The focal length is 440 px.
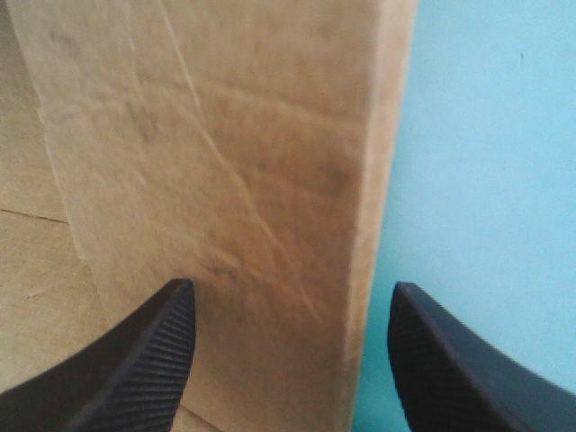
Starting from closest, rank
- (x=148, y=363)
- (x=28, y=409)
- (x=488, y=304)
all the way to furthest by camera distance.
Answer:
1. (x=28, y=409)
2. (x=148, y=363)
3. (x=488, y=304)

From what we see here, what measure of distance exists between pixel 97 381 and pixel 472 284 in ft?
0.64

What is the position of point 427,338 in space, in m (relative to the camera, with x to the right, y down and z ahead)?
(0.029, 0.030, 0.093)

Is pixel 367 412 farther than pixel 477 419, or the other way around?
pixel 367 412

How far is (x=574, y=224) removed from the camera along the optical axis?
0.22 m

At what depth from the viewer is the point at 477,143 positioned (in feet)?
0.77

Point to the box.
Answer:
(225, 161)

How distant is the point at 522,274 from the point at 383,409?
0.09 m

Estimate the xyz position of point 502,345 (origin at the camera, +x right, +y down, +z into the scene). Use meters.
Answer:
(0.102, 0.071, 0.213)

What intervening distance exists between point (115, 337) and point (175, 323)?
0.67 inches

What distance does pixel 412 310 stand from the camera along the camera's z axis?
0.10m

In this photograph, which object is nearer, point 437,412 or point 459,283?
point 437,412

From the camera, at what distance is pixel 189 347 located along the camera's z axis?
116 millimetres

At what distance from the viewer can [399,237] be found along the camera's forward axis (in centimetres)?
23.3

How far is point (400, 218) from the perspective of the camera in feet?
0.77

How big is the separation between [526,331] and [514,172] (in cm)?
7.8

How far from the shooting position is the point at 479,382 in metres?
0.07

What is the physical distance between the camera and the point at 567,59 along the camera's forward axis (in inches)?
9.19
